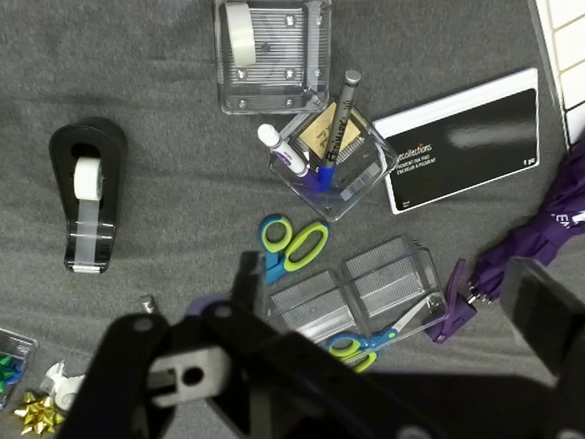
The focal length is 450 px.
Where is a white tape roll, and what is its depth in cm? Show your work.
Location: (88, 175)
Edges: (88, 157), (88, 200)
Size in pixels = 200 - 157 = 43 px
Actual size: about 4.2 cm
Depth = focal length * actual size / size in pixels = 450 * 4.2 / 43 = 44.0 cm
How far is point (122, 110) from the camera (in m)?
0.46
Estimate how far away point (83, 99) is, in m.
0.45
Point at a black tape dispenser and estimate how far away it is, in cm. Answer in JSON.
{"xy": [88, 147], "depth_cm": 45.2}
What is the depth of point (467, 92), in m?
0.52
